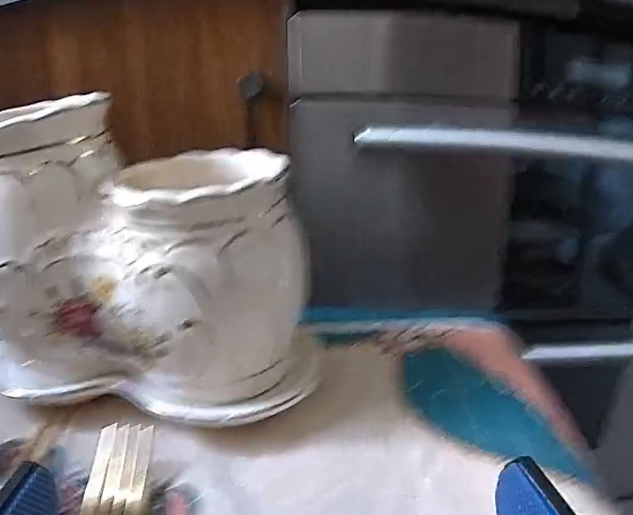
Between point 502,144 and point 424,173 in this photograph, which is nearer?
point 502,144

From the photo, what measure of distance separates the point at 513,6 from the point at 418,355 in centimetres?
43.4

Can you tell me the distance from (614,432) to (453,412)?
497 mm

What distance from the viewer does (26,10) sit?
0.415 meters

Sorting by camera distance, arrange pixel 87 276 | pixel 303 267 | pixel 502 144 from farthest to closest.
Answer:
pixel 502 144 → pixel 303 267 → pixel 87 276

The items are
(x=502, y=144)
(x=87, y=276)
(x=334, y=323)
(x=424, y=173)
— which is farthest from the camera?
(x=424, y=173)

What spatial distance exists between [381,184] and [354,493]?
33.1 cm

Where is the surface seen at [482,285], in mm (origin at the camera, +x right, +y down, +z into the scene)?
(168, 26, 534)

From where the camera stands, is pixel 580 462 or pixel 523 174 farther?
pixel 523 174

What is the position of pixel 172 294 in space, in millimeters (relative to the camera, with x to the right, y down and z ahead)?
(-55, 14, 204)

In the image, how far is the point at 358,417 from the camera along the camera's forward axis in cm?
25.3

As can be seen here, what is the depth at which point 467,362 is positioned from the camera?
0.295 m

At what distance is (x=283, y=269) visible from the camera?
0.741ft

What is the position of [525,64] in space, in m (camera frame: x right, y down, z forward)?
(0.193, -0.180, 0.455)

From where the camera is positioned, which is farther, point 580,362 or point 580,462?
point 580,362

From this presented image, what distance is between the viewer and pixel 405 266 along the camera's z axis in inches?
20.63

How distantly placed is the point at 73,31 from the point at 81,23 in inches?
0.41

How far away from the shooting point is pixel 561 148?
17.26 inches

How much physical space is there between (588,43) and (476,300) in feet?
0.927

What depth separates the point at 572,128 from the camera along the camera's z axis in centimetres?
47.7

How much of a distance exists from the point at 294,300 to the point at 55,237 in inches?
4.22

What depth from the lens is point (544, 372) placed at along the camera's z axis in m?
0.557

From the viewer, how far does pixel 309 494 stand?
20.6cm
